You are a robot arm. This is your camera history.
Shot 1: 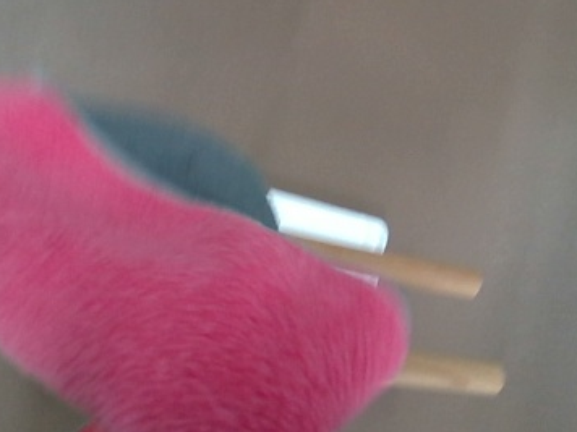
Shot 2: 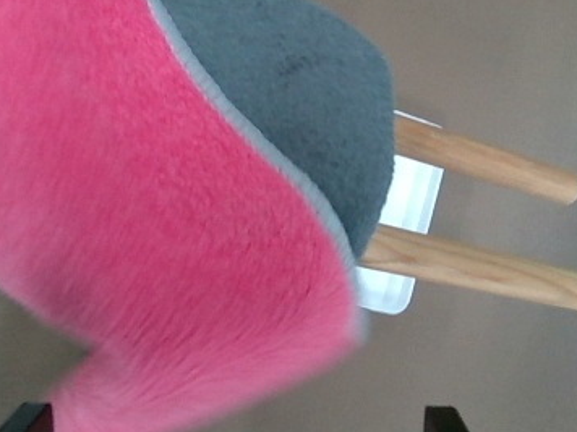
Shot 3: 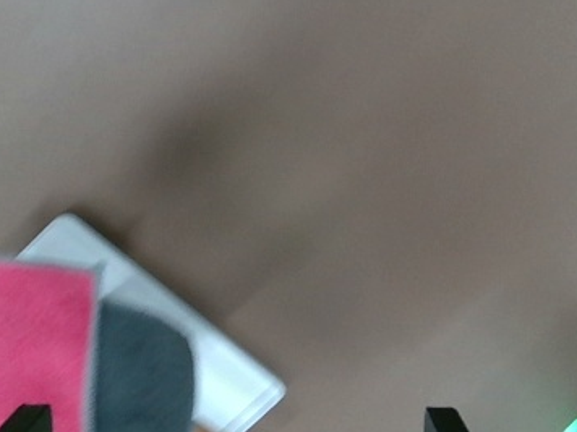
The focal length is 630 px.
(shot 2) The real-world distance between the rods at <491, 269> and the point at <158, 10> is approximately 13.2 cm.
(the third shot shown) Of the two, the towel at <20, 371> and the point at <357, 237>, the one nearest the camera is the towel at <20, 371>.
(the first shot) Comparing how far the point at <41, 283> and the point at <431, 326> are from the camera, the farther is the point at <431, 326>.
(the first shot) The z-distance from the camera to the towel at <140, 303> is 13.7 cm.
